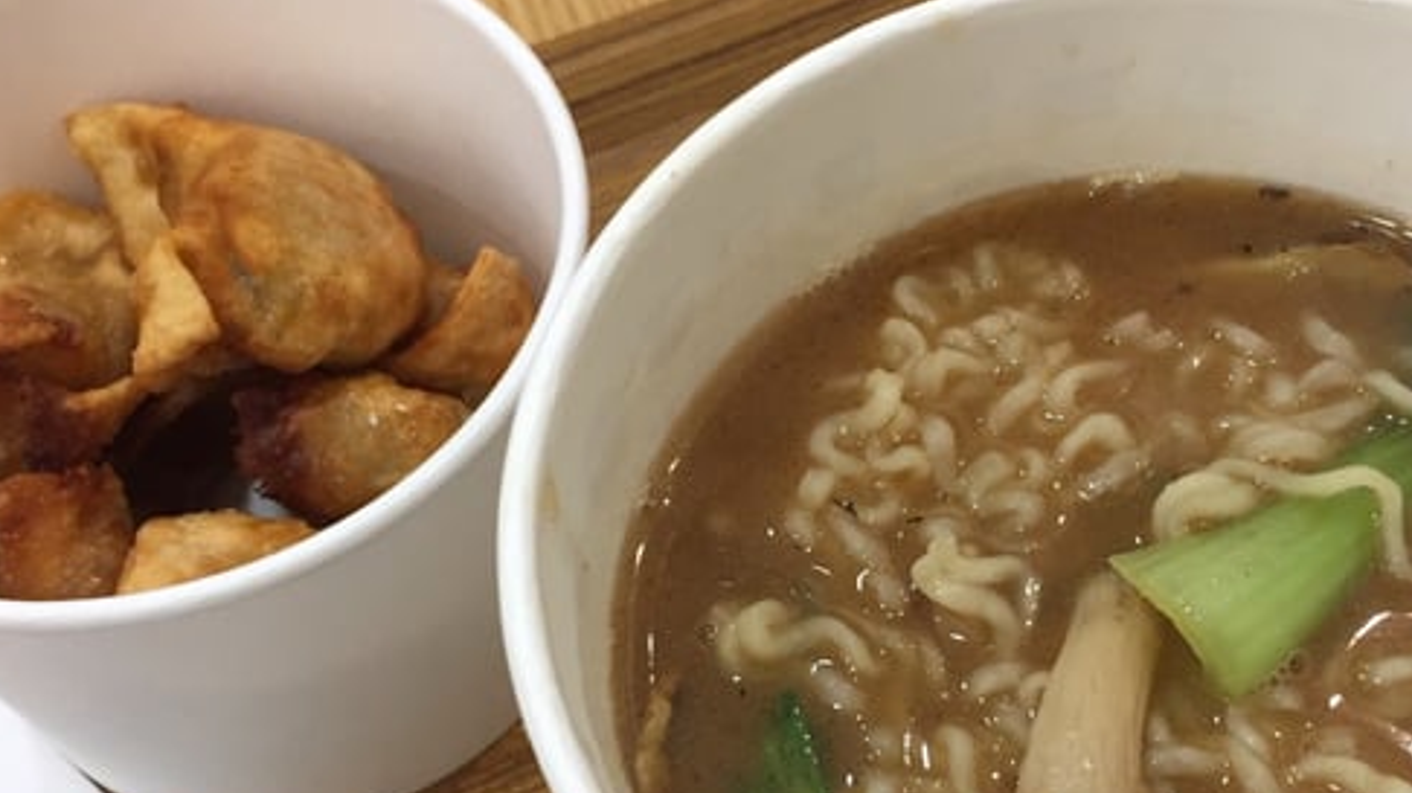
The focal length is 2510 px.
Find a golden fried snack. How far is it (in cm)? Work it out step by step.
Position in the image: (260, 230)
Edge pixels: (71, 114), (411, 326)
Size in pixels = √((411 − 71)² + (326 − 114)²) = 401 px
Actual size ≈ 5.5 cm
Depth = focal length × actual size ÷ size in pixels = 2510 × 5.5 ÷ 401 = 34.4 cm
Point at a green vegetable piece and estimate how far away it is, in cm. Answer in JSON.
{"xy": [1282, 562], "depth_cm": 30.6}
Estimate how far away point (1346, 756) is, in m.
0.30
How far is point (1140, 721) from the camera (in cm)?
29.8
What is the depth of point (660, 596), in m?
0.31
